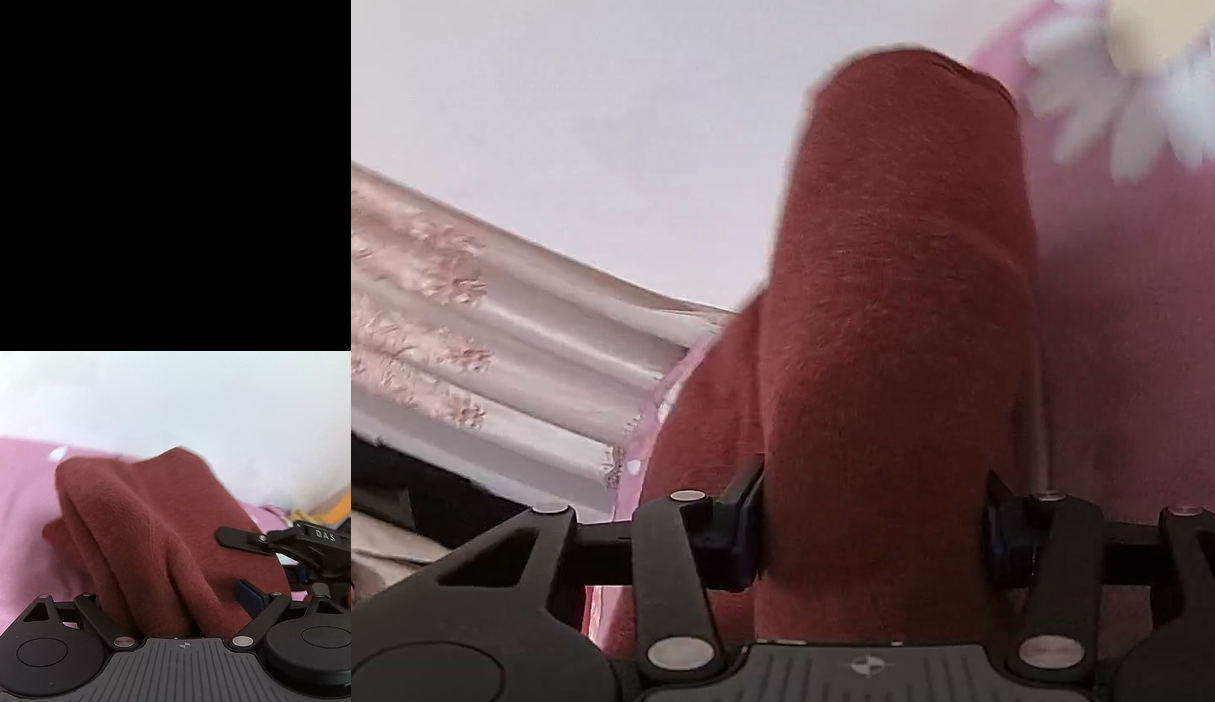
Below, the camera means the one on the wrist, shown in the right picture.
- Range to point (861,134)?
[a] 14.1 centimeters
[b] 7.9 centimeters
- a
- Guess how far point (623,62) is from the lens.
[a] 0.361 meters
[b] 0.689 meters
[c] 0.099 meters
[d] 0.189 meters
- a
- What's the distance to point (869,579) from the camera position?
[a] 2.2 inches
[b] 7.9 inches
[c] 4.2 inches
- c
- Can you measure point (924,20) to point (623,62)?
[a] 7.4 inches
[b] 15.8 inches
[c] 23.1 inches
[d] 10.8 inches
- a
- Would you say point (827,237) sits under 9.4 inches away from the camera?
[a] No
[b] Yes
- b
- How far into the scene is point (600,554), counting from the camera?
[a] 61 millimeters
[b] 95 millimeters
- b
